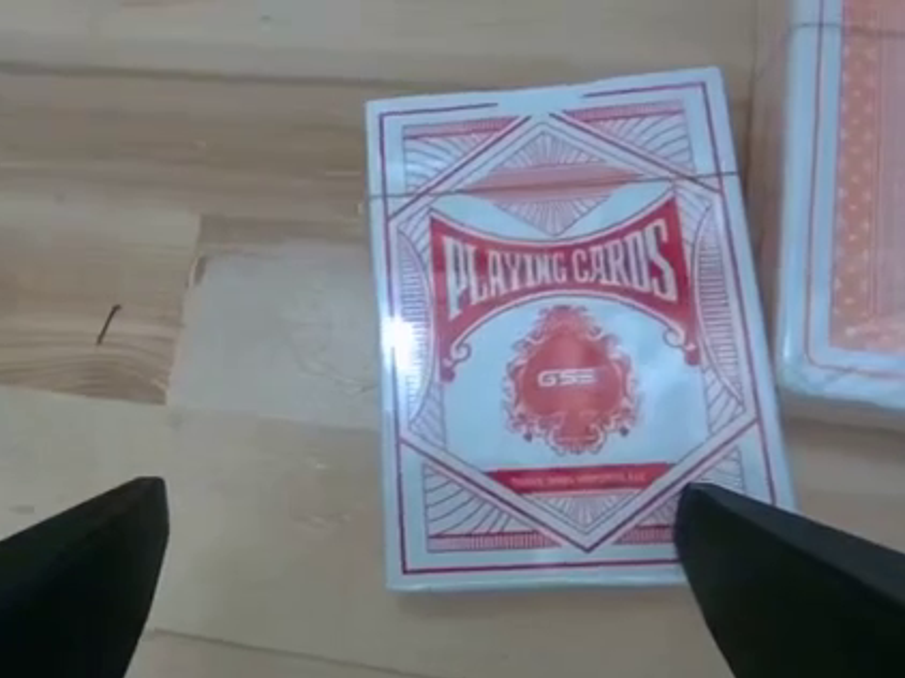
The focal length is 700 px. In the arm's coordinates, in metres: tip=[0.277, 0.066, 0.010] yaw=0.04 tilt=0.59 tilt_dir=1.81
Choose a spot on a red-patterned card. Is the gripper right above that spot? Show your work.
Red-patterned card: pixel (582, 393)
Spot straight below the gripper: (434, 511)
Error right in the image ≈ 0.026 m
Error up in the image ≈ 0.019 m
Image right, in the arm's axes = (cos(yaw), sin(yaw)) = (cos(0.04), sin(0.04)) = (0.999, 0.040)
Image up, in the arm's axes = (-sin(yaw), cos(yaw)) = (-0.040, 0.999)
Move = error right * image right + error up * image up = 0.026 * (0.999, 0.040) + 0.019 * (-0.040, 0.999) = (0.025, 0.020) m
Target = tip + move = (0.277, 0.066) + (0.025, 0.020) = (0.302, 0.086) m
Distance to move = sqrt(0.025^2 + 0.020^2) = 0.032 m
Lined up (within 0.02 m)? 0.032 >= 0.02, so no
